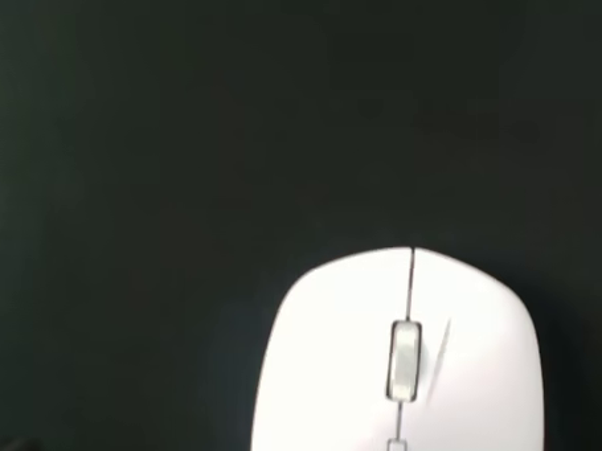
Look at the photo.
[INFO] viewer distance to the spot at (416, 117): 18.8 cm.
[INFO] distance camera to the spot at (318, 377): 16.2 cm.
[INFO] viewer distance to the spot at (338, 385): 16.1 cm.
